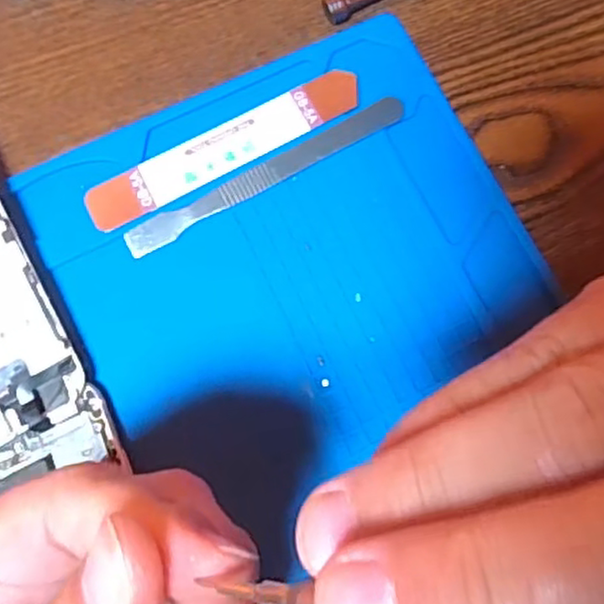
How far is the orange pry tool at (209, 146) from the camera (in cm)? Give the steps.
Edges: (89, 217), (357, 82)
Physical size parallel to the image plane ~ 12.1 cm
Apparent size = sqrt((357 - 89)**2 + (217 - 82)**2) = 300 px
Focal length ~ 660 px
Depth = focal length * physical size / apparent size = 660 * 12.1 / 300 = 26.6 cm
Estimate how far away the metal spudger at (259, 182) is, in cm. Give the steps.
Edges: (128, 248), (402, 102)
Physical size parallel to the image plane ~ 12.5 cm
Apparent size = sqrt((402 - 128)**2 + (248 - 102)**2) = 310 px
Depth = focal length * physical size / apparent size = 660 * 12.5 / 310 = 26.6 cm
